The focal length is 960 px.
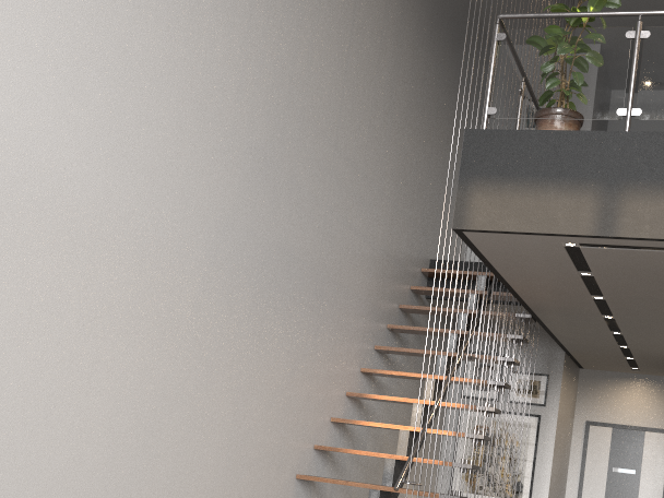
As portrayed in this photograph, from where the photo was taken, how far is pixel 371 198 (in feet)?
25.1

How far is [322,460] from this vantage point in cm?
696

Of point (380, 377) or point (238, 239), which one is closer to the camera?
point (238, 239)

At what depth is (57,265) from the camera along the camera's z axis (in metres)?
4.23

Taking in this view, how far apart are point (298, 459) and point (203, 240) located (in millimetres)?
1995

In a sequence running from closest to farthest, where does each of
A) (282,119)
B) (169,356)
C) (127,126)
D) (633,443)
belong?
(127,126) → (169,356) → (282,119) → (633,443)

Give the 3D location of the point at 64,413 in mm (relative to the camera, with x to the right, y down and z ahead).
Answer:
(-1181, 731, 4285)

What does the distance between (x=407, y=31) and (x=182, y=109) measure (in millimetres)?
3587

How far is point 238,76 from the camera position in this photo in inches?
222

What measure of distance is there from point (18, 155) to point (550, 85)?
305 centimetres

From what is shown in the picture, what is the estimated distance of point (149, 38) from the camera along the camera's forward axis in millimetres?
4826

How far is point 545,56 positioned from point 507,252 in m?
1.17

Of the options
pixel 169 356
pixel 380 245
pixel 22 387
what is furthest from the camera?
pixel 380 245

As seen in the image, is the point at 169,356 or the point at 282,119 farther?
the point at 282,119

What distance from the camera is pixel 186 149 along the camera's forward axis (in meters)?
5.15

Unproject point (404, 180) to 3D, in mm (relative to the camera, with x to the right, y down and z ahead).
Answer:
(628, -577, 8340)

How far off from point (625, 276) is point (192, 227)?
2761mm

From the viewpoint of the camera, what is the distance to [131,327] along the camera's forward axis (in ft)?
15.5

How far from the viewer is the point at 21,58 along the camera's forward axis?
4027 millimetres

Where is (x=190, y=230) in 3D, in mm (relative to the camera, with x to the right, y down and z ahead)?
(-744, -86, 5204)

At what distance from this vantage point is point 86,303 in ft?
14.5

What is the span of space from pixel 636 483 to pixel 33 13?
27.4 ft

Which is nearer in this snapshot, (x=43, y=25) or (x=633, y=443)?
(x=43, y=25)
